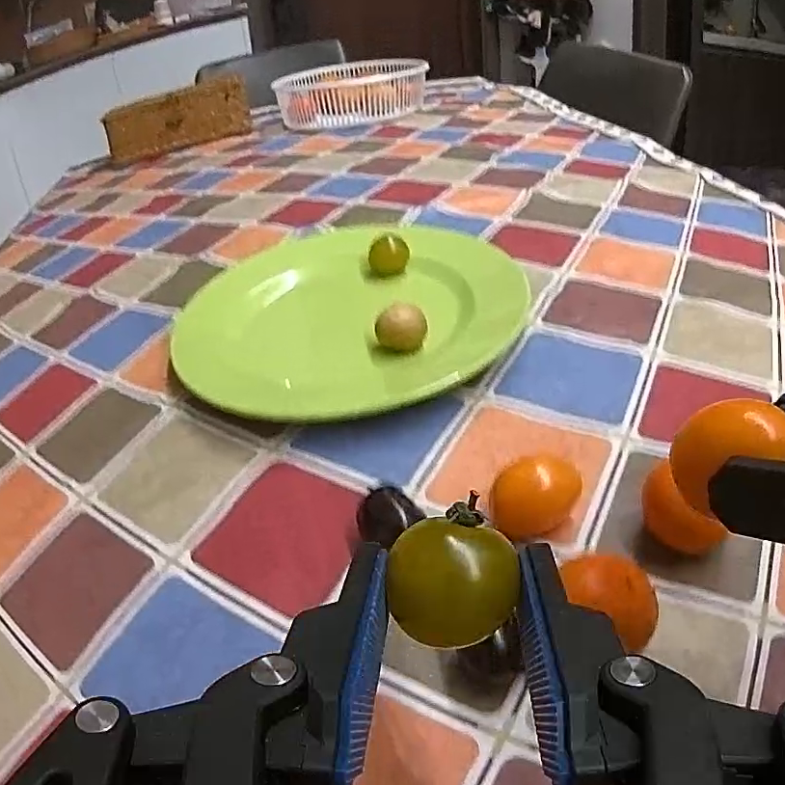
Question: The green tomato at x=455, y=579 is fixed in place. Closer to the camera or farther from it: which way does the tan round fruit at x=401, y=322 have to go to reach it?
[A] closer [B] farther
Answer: A

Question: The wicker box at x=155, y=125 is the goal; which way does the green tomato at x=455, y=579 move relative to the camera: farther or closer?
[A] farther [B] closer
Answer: A

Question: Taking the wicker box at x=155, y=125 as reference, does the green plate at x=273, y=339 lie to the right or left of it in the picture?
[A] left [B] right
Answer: B

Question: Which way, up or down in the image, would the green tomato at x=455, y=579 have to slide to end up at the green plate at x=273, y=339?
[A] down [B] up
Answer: B

